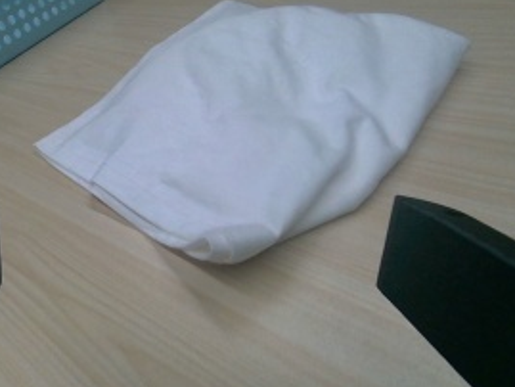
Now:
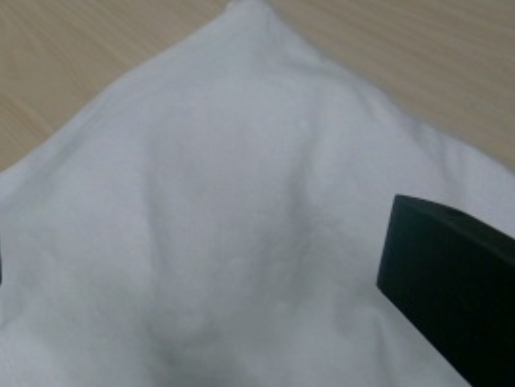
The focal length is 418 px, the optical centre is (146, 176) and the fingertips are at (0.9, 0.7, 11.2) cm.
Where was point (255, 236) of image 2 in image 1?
[260, 67]
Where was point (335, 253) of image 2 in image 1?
[312, 69]
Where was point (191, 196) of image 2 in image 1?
[215, 61]
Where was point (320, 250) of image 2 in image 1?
[302, 70]
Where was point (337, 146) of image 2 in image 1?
[295, 26]
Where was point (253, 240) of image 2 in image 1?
[259, 69]
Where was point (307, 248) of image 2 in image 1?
[293, 71]
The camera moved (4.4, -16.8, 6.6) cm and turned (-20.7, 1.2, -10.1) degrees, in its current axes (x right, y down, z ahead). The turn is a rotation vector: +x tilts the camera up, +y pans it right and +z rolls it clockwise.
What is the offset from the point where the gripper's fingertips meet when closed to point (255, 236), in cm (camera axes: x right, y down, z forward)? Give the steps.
Match in image 1: (260, 67)
Lens distortion: small
With the camera's turn undone = (260, 67) rotated by (20.7, -1.2, 10.1) degrees = (304, -91)
Disparity in y = -91 − 236 = -327 px
Pixels from centre = -91 − 176 = -267 px
Depth = (focal length × move down − pixels from centre × move ahead) ÷ disparity = (418 × (-16.8) − (-267) × 6.6) ÷ (-327) = (-7022.4 − (-1762.2)) ÷ (-327) = -5260.2 ÷ (-327) = 16.1 cm
Right of the camera = (x − centre x) × depth ÷ focal length = (255 − 146) × 16.1 ÷ 418 = 4.2 cm
Down from the camera = (y − centre y) × depth ÷ focal length = (236 − 176) × 16.1 ÷ 418 = 2.3 cm
From the fingertips = (right, down, depth) − fingertips = (4.2, 2.3, 16.1) − (0.9, 0.7, 11.2) = (3.3, 1.6, 4.9) cm
Between the fingers? no
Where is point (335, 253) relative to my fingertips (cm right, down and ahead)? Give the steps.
Match in image 1: (312, 69)
Lens distortion: small
With the camera's turn undone = (312, 69) rotated by (20.7, -1.2, 10.1) degrees = (362, -76)
Disparity in y = -76 − 253 = -329 px
Pixels from centre = -76 − 176 = -252 px
Depth = (focal length × move down − pixels from centre × move ahead) ÷ disparity = (418 × (-16.8) − (-252) × 6.6) ÷ (-329) = (-7022.4 − (-1663.2)) ÷ (-329) = -5359.2 ÷ (-329) = 16.3 cm
Right of the camera = (x − centre x) × depth ÷ focal length = (335 − 146) × 16.3 ÷ 418 = 7.4 cm
Down from the camera = (y − centre y) × depth ÷ focal length = (253 − 176) × 16.3 ÷ 418 = 3.0 cm
From the fingertips = (right, down, depth) − fingertips = (7.4, 3.0, 16.3) − (0.9, 0.7, 11.2) = (6.5, 2.3, 5.1) cm
Between the fingers? no
